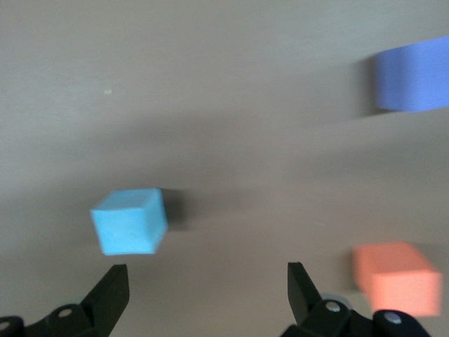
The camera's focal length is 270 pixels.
Q: In image pixel coordinates, with x growing rightward, does the sky-blue block at x=130, y=219 have a smaller x value than the orange block at x=398, y=280?
A: yes
Q: Filling the blank in 'the orange block at x=398, y=280 is to the ___ of the sky-blue block at x=130, y=219', which word makes it true, right or left?
A: right
